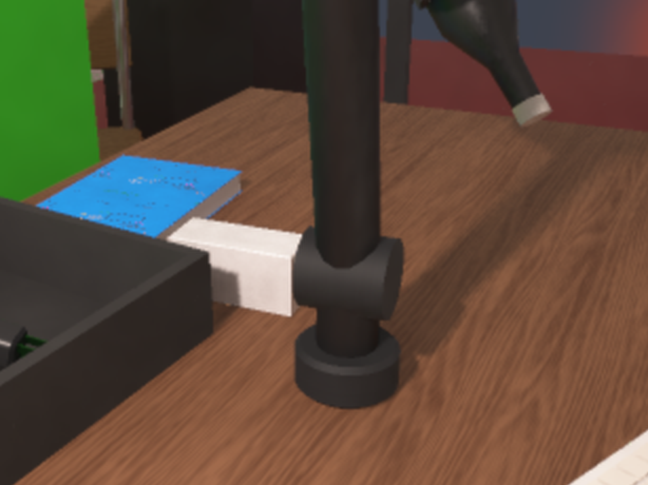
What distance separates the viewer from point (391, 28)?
7.421 ft

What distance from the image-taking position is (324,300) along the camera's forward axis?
61.9cm

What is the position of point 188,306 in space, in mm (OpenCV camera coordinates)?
(-106, 51, 691)

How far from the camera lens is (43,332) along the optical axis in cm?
72.2

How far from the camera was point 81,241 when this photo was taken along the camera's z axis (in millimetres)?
754

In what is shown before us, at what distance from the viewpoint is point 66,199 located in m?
0.934

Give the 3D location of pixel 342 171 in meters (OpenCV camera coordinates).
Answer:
(0.011, -0.044, 0.565)

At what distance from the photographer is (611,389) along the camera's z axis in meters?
0.676

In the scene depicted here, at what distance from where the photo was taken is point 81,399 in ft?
1.955

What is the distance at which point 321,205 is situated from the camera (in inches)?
23.07

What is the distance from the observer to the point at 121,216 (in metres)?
0.893

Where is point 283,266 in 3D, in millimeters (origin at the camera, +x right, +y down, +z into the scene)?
(-34, 20, 742)
